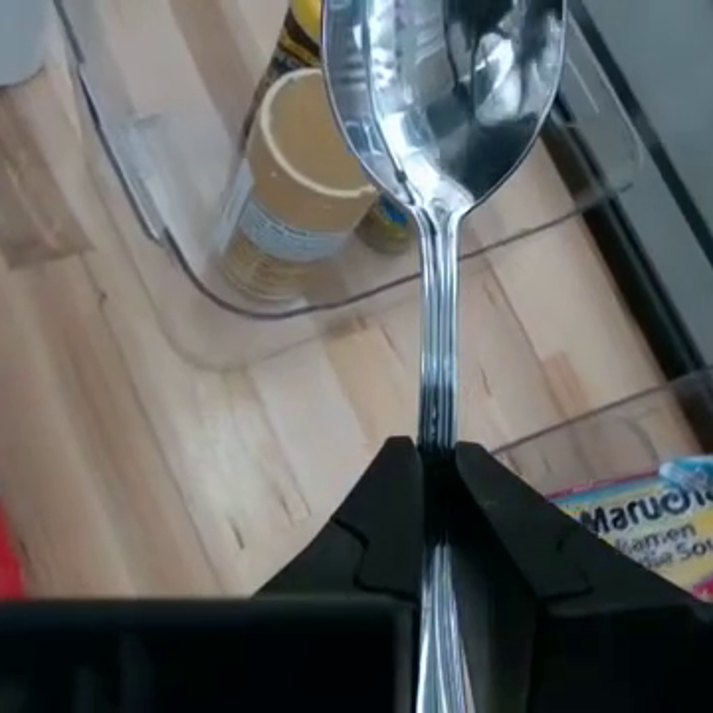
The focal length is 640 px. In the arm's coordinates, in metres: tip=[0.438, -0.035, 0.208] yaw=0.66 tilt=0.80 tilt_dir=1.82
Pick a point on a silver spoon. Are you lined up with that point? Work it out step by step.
Silver spoon: at (440, 66)
Spot straight below the gripper: (220, 553)
Gap right in the picture ~ -0.009 m (measured in the arm's xy plane; from this camera angle, the point appears right of the landing spot)
Gap up in the picture ~ 0.062 m
Picture right, in the arm's axes = (cos(yaw), sin(yaw)) = (cos(0.66), sin(0.66)) = (0.790, 0.613)
Picture up, in the arm's axes = (-sin(yaw), cos(yaw)) = (-0.613, 0.790)
Move = gap right * picture right + gap up * picture up = -0.009 * (0.790, 0.613) + 0.062 * (-0.613, 0.790) = (-0.045, 0.043) m
Goal = tip + move = (0.438, -0.035) + (-0.045, 0.043) = (0.393, 0.008) m
Distance to move = sqrt((-0.045)**2 + 0.043**2) = 0.062 m
Lined up (within 0.02 m)? 0.062 >= 0.02, so no
